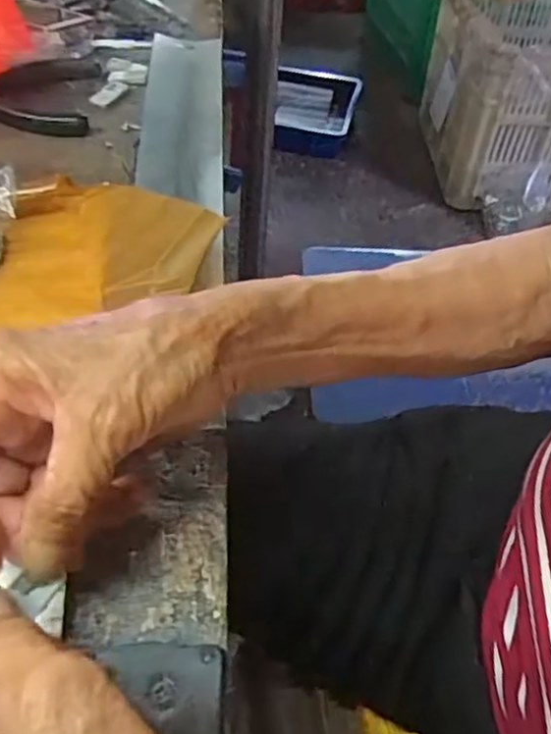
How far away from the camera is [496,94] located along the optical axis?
1.39 metres

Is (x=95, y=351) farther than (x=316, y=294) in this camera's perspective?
No

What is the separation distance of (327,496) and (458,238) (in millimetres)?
1359

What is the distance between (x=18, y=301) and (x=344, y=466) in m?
0.19

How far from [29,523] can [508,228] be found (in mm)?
1519

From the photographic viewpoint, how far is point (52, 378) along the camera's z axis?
22.1 centimetres

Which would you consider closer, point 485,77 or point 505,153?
point 485,77

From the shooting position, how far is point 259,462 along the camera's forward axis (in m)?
0.38

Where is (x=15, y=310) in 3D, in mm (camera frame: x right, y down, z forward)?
(-129, -28, 345)

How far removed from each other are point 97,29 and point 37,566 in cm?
48.5

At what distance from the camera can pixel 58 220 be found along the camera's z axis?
15.47 inches

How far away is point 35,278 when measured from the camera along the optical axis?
0.36m

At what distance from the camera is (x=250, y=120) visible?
35.23 inches

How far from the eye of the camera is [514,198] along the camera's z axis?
154.3cm

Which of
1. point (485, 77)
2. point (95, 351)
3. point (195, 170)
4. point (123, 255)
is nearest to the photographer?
point (95, 351)

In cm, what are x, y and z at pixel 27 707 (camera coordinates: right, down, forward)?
(-5.6, 7.7, 15.7)

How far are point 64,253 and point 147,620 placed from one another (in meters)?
0.21

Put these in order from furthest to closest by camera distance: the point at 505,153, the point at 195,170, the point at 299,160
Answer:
the point at 299,160
the point at 505,153
the point at 195,170

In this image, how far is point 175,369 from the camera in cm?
22.5

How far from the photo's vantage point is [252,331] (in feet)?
0.82

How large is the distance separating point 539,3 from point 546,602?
6.059ft

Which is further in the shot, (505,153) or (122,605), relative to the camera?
(505,153)

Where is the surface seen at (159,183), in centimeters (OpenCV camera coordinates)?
(-7.1, -11.4, 43.0)
